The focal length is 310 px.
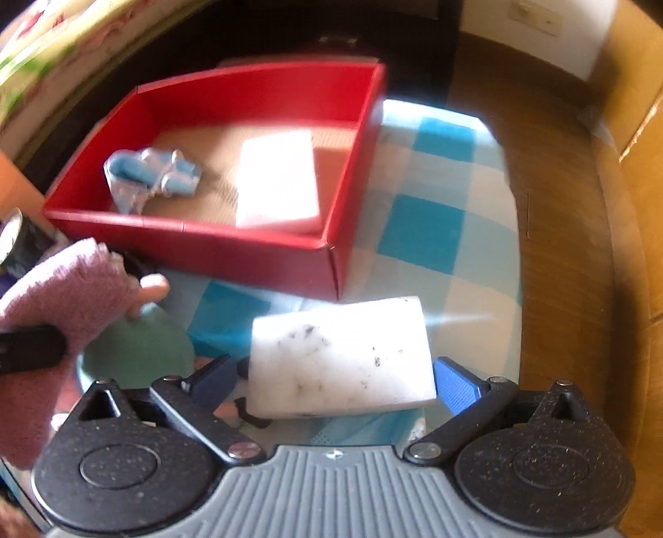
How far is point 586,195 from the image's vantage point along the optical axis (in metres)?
0.534

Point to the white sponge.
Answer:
(340, 356)

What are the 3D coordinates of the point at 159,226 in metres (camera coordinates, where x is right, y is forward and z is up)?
(-0.098, 0.152, 0.035)

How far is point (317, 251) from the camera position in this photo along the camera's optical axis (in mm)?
141

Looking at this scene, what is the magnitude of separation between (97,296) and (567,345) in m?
0.610

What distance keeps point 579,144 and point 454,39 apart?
48.7 centimetres

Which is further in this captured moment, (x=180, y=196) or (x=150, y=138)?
(x=150, y=138)

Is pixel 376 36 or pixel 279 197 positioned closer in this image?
pixel 279 197

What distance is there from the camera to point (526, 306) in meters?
0.456

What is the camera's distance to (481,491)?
4.1 centimetres

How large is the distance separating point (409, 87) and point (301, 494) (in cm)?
79.7

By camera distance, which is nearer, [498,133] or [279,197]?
[279,197]

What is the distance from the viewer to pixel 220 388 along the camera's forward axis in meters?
0.110

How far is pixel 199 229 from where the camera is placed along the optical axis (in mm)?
147

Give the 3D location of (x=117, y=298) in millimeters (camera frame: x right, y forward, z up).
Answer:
(-96, 112, -4)

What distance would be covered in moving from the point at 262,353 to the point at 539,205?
0.641 meters

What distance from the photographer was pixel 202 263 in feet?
0.638

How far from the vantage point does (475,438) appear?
0.203ft
